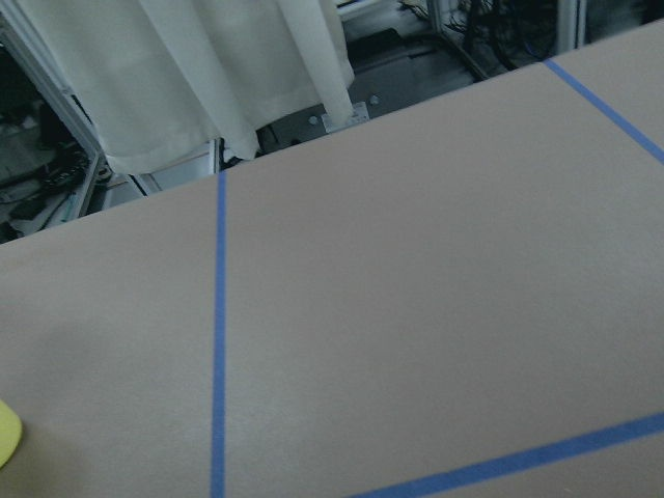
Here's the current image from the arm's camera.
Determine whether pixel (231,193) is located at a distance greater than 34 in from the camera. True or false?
False.
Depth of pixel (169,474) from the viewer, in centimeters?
33.3
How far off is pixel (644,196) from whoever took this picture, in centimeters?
38.0
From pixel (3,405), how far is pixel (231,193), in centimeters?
29.4
